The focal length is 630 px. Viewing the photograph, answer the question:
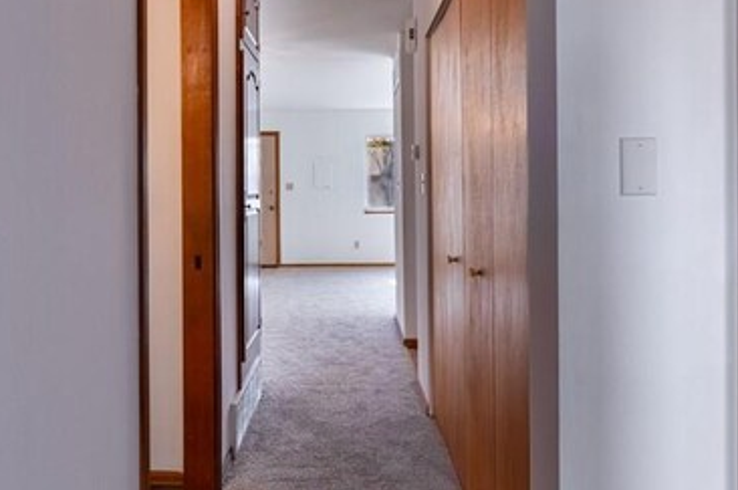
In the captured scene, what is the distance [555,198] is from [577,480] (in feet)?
1.79

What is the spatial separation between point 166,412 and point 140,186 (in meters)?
1.33

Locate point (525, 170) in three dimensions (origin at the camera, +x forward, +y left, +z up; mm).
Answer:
(1523, -371, 183)

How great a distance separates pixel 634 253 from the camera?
1256 millimetres

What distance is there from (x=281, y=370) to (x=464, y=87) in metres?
2.62

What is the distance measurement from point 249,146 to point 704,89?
91.9 inches

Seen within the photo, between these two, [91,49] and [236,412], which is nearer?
[91,49]

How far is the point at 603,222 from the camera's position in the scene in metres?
1.25

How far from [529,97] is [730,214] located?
0.46 meters

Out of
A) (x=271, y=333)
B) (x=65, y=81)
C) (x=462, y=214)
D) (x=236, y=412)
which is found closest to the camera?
(x=65, y=81)

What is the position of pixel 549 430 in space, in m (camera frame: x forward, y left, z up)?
(1.37, -0.37, -0.37)

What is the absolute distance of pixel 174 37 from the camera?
2.45 metres

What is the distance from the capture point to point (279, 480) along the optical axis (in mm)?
2748

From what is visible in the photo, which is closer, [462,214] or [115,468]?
[115,468]

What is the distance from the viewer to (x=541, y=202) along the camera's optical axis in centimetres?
136

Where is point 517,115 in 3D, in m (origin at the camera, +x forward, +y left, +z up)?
(1.58, -0.37, 0.33)

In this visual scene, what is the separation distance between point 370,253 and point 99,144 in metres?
8.35

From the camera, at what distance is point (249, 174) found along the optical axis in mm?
3166

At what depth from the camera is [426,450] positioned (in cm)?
306

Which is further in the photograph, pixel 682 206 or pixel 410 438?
pixel 410 438

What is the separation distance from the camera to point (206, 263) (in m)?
2.47

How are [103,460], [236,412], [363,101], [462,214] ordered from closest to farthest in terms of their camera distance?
[103,460] → [462,214] → [236,412] → [363,101]

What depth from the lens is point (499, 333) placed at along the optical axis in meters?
1.89
